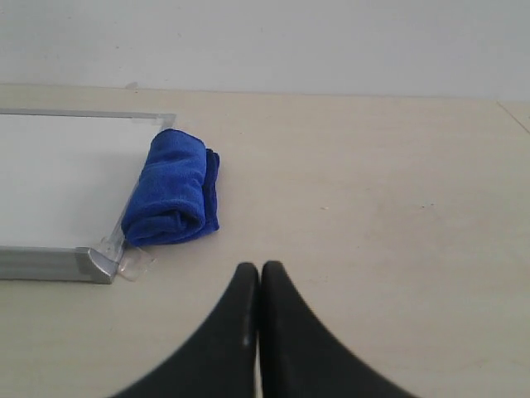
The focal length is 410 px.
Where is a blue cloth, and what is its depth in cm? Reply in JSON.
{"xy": [171, 209], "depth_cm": 37.2}
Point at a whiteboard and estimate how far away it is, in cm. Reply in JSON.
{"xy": [70, 170], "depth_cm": 47.4}
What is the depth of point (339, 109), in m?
0.630
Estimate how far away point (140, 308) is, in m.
0.324
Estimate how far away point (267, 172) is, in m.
0.484
